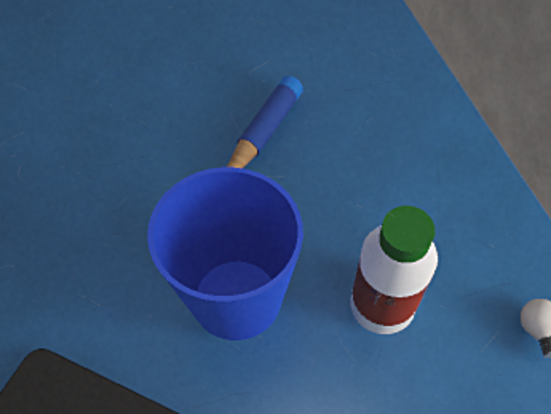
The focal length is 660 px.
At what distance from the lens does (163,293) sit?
45.5cm

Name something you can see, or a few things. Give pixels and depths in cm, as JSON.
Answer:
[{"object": "cup", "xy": [227, 248], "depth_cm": 45.0}, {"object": "marker", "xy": [265, 122], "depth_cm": 51.0}, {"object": "bottle", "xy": [395, 270], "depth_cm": 36.9}, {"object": "bulb", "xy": [542, 325], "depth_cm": 41.5}]

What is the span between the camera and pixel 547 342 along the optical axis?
413mm

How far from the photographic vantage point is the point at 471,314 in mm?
443

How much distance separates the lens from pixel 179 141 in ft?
1.716

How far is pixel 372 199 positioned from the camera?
49.4 cm
